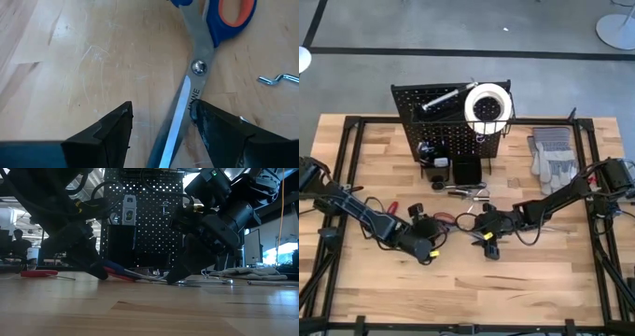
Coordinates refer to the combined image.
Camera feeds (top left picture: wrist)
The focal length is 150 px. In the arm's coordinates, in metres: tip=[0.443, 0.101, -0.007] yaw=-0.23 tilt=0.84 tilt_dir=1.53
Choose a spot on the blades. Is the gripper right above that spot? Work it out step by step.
Blades: at (184, 107)
Spot straight below the gripper: (163, 108)
Gap right in the picture ≈ 0.015 m
Gap up in the picture ≈ -0.002 m
Picture right, in the arm's axes = (cos(yaw), sin(yaw)) = (cos(-0.23), sin(-0.23)) = (0.974, -0.228)
Picture up, in the arm's axes = (-sin(yaw), cos(yaw)) = (0.228, 0.974)
Move = gap right · picture right + gap up · picture up = 0.015 · (0.974, -0.228) + (-0.002) · (0.228, 0.974) = (0.014, -0.005) m
New position = tip + move = (0.443, 0.101) + (0.014, -0.005) = (0.457, 0.096) m
Distance to move = √(0.014² + (-0.005)²) = 0.015 m
Lined up (within 0.02 m)? 0.015 < 0.02, so yes
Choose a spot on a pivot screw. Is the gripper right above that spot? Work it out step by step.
Pivot screw: at (199, 67)
Spot straight below the gripper: (163, 108)
Gap right in the picture ≈ 0.027 m
Gap up in the picture ≈ 0.023 m
Picture right, in the arm's axes = (cos(yaw), sin(yaw)) = (cos(-0.23), sin(-0.23)) = (0.974, -0.228)
Picture up, in the arm's axes = (-sin(yaw), cos(yaw)) = (0.228, 0.974)
Move = gap right · picture right + gap up · picture up = 0.027 · (0.974, -0.228) + 0.023 · (0.228, 0.974) = (0.032, 0.016) m
New position = tip + move = (0.443, 0.101) + (0.032, 0.016) = (0.475, 0.117) m
Distance to move = √(0.032² + 0.016²) = 0.036 m
Lined up (within 0.02 m)? 0.036 ≥ 0.02, so no
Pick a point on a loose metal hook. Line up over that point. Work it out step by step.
Loose metal hook: at (275, 80)
Spot straight below the gripper: (163, 108)
Gap right in the picture ≈ 0.074 m
Gap up in the picture ≈ 0.013 m
Picture right, in the arm's axes = (cos(yaw), sin(yaw)) = (cos(-0.23), sin(-0.23)) = (0.974, -0.228)
Picture up, in the arm's axes = (-sin(yaw), cos(yaw)) = (0.228, 0.974)
Move = gap right · picture right + gap up · picture up = 0.074 · (0.974, -0.228) + 0.013 · (0.228, 0.974) = (0.075, -0.004) m
New position = tip + move = (0.443, 0.101) + (0.075, -0.004) = (0.518, 0.097) m
Distance to move = √(0.075² + (-0.004)²) = 0.075 m
Lined up before the move (within 0.02 m)? 0.075 ≥ 0.02, so no
